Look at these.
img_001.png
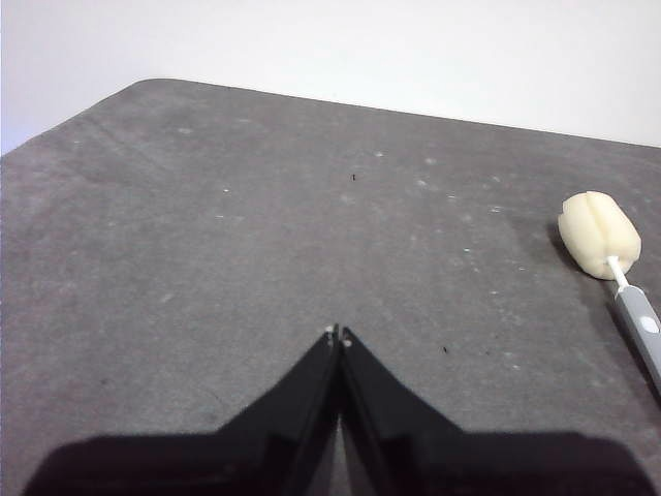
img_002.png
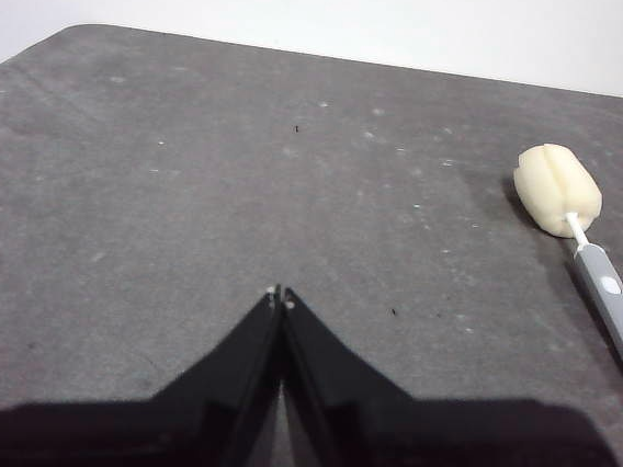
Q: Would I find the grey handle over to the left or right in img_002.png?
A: right
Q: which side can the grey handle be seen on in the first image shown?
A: right
